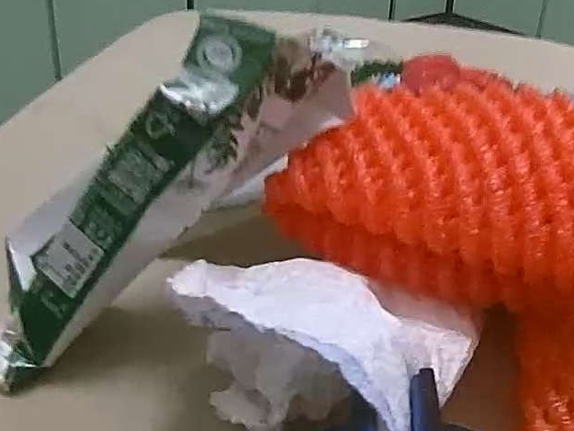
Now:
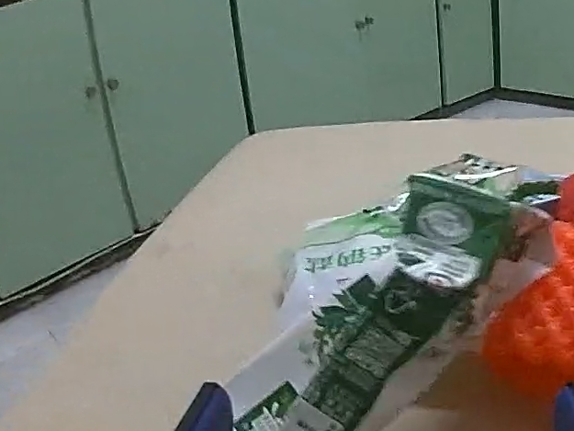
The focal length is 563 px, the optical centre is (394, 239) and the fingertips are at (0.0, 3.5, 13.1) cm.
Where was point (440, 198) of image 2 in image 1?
[219, 30]
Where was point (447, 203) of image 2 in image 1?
[224, 35]
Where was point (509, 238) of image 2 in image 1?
[276, 70]
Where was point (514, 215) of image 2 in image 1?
[279, 45]
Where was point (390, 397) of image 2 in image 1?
[151, 227]
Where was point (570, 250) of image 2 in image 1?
[375, 108]
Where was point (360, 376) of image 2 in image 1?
[120, 201]
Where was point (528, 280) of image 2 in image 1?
[316, 128]
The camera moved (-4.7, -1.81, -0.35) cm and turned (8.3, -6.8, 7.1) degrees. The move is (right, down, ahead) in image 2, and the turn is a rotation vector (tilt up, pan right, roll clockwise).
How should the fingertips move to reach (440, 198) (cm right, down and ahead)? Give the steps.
Match in image 1: (219, 30)
Lens distortion: too large to triangulate
Depth ≈ 15.3 cm
Right of the camera = (x − centre x) × depth / focal length = (440 − 394) × 15.3 / 563 = 1.3 cm
Down from the camera = (y − centre y) × depth / focal length = (198 − 239) × 15.3 / 563 = -1.1 cm
From the fingertips = (right, down, depth) − fingertips = (1.3, -1.1, 15.3) − (0.0, 3.5, 13.1) = (1.3, -4.6, 2.2) cm
Between the fingers? no
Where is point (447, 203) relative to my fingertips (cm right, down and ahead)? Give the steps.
Match in image 1: (224, 35)
Lens distortion: too large to triangulate
Depth ≈ 15.2 cm
Right of the camera = (x − centre x) × depth / focal length = (447 − 394) × 15.2 / 563 = 1.4 cm
Down from the camera = (y − centre y) × depth / focal length = (203 − 239) × 15.2 / 563 = -1.0 cm
From the fingertips = (right, down, depth) − fingertips = (1.4, -1.0, 15.2) − (0.0, 3.5, 13.1) = (1.4, -4.5, 2.1) cm
Between the fingers? no
